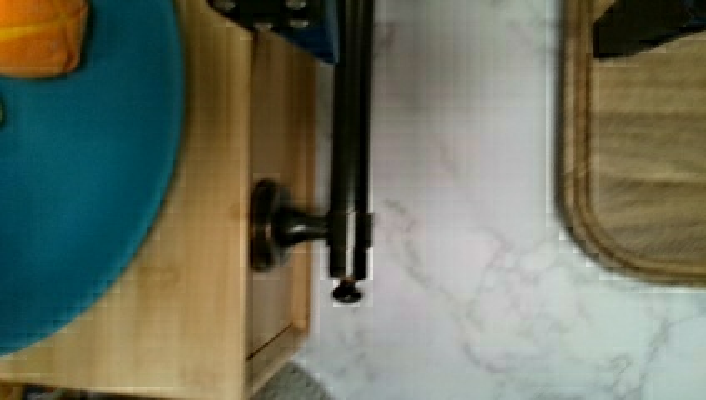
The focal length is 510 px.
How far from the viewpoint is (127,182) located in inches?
9.19

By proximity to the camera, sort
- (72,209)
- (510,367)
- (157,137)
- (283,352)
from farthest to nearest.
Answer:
1. (510,367)
2. (283,352)
3. (72,209)
4. (157,137)

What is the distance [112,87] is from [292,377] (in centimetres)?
22.1

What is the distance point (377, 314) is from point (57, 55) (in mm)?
241

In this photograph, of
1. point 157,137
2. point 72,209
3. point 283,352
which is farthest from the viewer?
point 283,352

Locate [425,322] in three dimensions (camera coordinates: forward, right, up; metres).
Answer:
(0.349, 0.044, -0.087)

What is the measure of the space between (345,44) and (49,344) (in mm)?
209

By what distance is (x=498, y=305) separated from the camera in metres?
0.34

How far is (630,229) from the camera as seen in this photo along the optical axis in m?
0.32

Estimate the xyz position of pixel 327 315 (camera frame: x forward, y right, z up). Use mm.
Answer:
(361, -24, -85)

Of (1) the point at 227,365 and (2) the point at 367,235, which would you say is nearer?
(1) the point at 227,365

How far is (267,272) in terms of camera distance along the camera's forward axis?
0.935 ft

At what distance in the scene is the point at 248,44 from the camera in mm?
237

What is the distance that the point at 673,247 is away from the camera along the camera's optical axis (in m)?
0.31

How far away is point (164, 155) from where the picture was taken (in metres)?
0.22

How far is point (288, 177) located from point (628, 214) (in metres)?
0.21

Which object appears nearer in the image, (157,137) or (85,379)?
(157,137)

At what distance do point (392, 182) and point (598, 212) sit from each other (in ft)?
0.43

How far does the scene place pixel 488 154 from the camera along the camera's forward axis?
1.128 feet

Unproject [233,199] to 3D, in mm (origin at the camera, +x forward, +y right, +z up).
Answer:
(236, -58, -2)

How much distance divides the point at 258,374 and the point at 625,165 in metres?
0.25

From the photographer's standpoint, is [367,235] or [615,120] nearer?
[367,235]

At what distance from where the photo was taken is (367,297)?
35.7 centimetres
